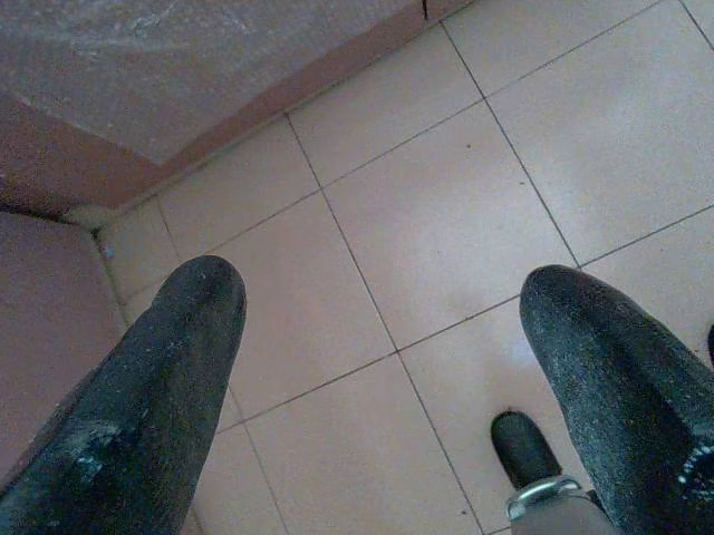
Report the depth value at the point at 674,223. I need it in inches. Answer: 24.2
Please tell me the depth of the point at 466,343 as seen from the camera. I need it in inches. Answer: 26.4
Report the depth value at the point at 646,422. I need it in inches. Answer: 2.5
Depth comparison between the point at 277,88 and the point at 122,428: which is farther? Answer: point at 277,88
